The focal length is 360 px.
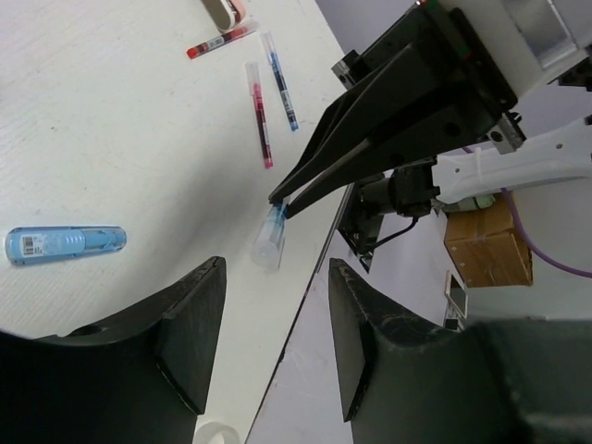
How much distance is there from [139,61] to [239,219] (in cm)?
19.6

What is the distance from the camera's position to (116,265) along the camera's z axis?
31.7 cm

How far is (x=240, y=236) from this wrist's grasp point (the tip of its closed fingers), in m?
0.287

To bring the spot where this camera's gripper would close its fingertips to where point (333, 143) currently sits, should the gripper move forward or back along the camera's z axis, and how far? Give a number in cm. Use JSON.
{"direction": "forward", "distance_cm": 4.6}

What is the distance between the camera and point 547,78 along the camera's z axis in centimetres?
14.1

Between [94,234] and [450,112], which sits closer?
[450,112]

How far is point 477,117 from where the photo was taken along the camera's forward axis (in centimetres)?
15.7

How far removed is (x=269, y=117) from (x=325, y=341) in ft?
1.073

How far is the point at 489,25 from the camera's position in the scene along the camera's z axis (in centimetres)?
14.4

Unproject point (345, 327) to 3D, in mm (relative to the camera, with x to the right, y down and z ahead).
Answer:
(15, 28, 99)

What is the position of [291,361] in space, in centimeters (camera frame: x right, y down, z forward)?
(0.4, 17.5, 46.6)

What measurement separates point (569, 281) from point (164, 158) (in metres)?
1.741

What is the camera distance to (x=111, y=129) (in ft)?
1.085

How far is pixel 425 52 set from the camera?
0.149 metres

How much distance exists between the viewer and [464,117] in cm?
15.6

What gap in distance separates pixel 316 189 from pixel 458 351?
0.576ft

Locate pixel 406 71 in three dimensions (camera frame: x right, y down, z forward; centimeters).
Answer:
(5.1, -6.6, 15.6)

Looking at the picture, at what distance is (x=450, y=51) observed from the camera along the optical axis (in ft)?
0.501

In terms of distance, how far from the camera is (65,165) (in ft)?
0.975

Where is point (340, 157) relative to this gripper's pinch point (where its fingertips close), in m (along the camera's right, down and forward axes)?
(0.034, -0.054, 0.050)

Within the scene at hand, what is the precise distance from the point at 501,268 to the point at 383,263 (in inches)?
18.17

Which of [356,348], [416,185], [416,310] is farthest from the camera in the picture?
[416,310]

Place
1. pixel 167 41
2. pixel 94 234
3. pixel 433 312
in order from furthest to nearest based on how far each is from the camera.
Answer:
pixel 433 312, pixel 167 41, pixel 94 234

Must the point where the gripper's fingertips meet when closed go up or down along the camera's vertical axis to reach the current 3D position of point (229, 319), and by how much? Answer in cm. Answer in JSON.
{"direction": "down", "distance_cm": 8.8}

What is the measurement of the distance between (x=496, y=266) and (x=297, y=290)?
0.712m

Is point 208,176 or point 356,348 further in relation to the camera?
point 208,176

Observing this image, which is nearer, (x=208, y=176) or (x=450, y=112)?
(x=450, y=112)
